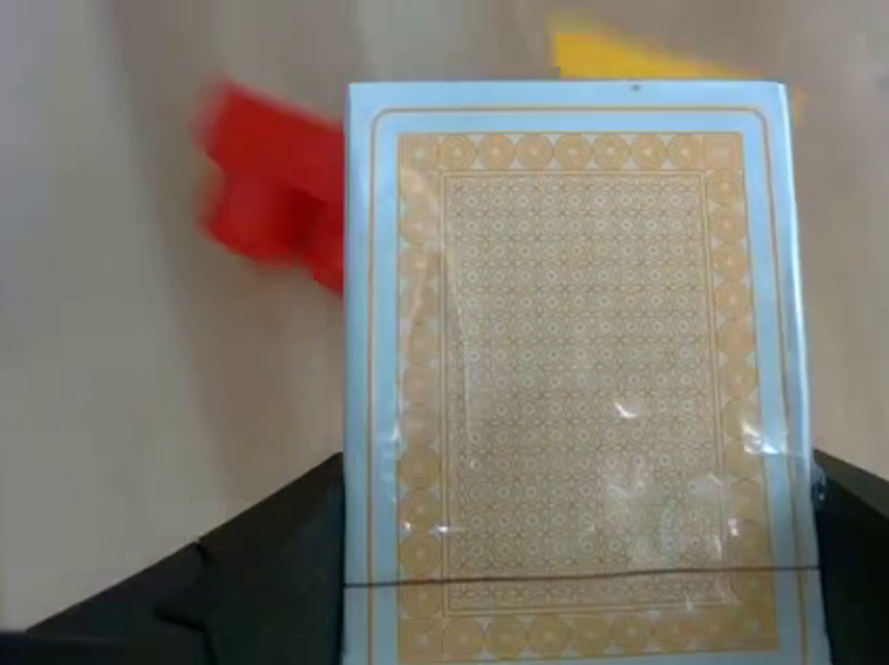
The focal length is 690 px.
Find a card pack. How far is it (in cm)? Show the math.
Location: (570, 377)
Edge pixels: (348, 407), (808, 407)
Apparent size = 808 − 348 = 460 px
Physical size ≈ 6.0 cm
Distance = focal length × physical size / apparent size = 690 × 6.0 / 460 = 9.0 cm
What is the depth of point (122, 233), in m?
0.20
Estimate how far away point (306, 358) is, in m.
0.19
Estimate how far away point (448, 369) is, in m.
0.09
